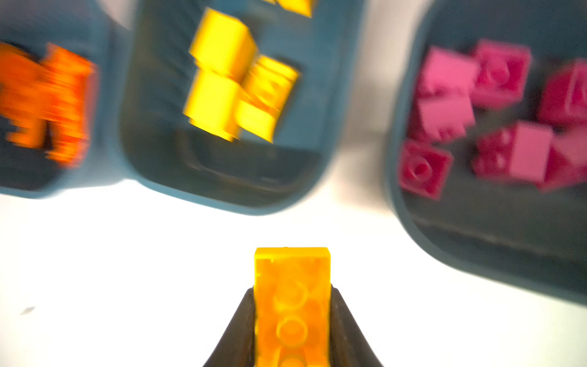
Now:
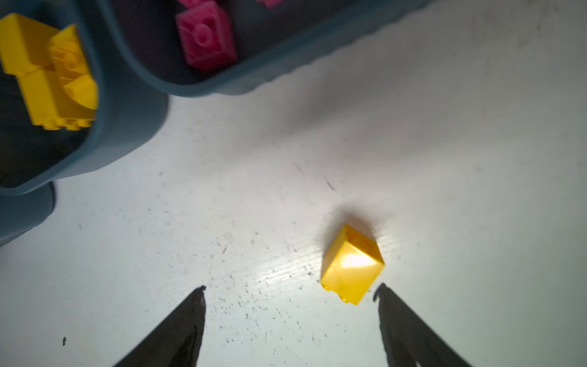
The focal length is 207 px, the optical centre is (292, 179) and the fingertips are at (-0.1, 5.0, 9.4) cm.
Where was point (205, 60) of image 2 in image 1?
[410, 190]
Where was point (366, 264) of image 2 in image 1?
out of view
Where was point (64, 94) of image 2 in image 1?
[235, 111]
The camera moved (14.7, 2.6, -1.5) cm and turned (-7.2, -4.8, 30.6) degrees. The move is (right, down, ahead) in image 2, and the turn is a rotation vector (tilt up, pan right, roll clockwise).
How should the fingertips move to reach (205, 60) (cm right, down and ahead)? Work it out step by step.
Match in image 1: (410, 190)
Lens distortion: small
Corrected for the turn = (410, 190) rotated by (7.2, 4.8, -30.6) degrees = (417, 94)
Disparity in x = 417 − 205 = 212 px
Pixels from centre = 417 − 292 = 125 px
Depth = (focal length × move right − pixels from centre × move ahead) ÷ disparity = (207 × 14.7 − 125 × (-1.5)) ÷ 212 = (3042.9 − (-187.5)) ÷ 212 = 3230.4 ÷ 212 = 15.2 cm
Right of the camera ≈ -6.4 cm
Down from the camera ≈ -8.2 cm
Offset = (right, down, depth) − fingertips = (-6.4, -8.2, 15.2) − (-0.1, 5.0, 9.4) = (-6.3, -13.2, 5.8) cm
Between the fingers? no
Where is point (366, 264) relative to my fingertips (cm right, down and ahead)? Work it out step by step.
Match in image 1: out of view, so can't triangulate
Estimated depth ≈ 14.5 cm
Right of the camera ≈ 5.2 cm
Down from the camera ≈ 5.6 cm
Offset = (right, down, depth) − fingertips = (5.2, 5.6, 14.5) − (-0.1, 5.0, 9.4) = (5.3, 0.6, 5.1) cm
Between the fingers? no
